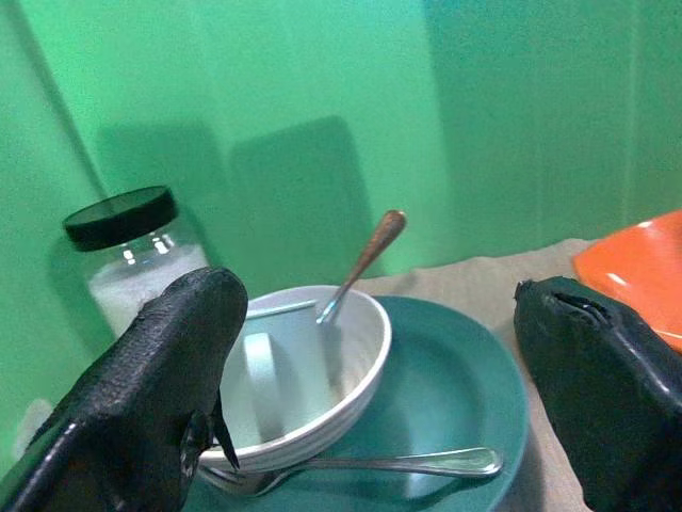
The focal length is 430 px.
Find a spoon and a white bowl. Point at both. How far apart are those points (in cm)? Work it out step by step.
Spoon: pixel (394, 221), depth ≈ 31.2 cm
White bowl: pixel (356, 338), depth ≈ 28.9 cm
Gap in the image plane ≈ 8.5 cm
Depth gap = 31.2 − 28.9 = 2.3 cm
Total distance = √(gap in the image plane² + depth gap²) = √(8.5² + 2.3²) = 8.8 cm
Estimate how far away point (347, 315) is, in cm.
30.0
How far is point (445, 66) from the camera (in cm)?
36.5
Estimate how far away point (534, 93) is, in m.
0.369
